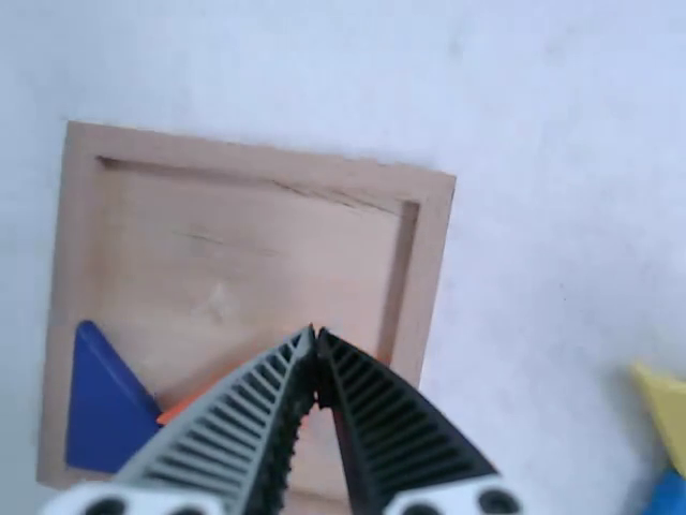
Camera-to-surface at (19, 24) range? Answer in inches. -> 6.0 inches.
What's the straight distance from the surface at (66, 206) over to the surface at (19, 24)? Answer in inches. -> 2.3 inches.
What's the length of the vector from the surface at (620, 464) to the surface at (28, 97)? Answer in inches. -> 8.8 inches.
